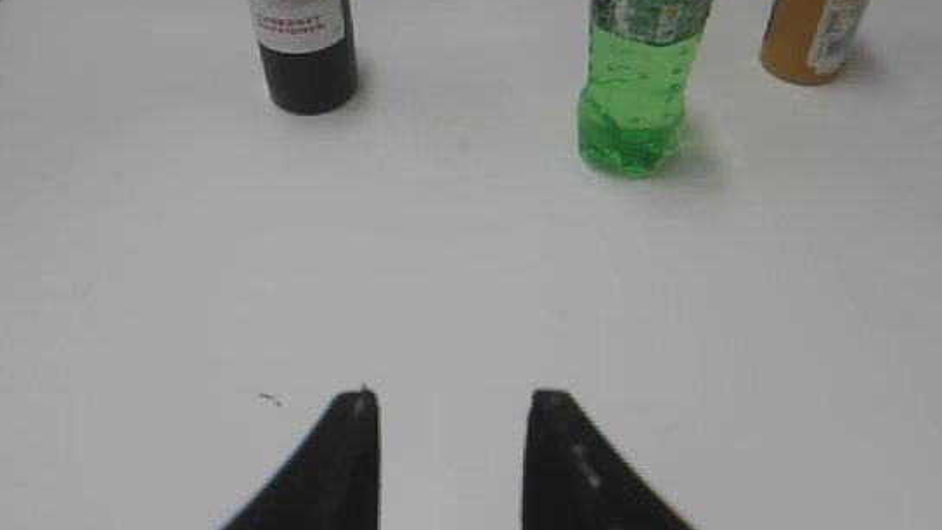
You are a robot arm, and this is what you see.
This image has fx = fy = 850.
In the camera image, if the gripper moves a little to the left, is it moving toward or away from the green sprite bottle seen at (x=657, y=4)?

away from

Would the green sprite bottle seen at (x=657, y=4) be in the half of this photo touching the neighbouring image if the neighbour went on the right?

yes

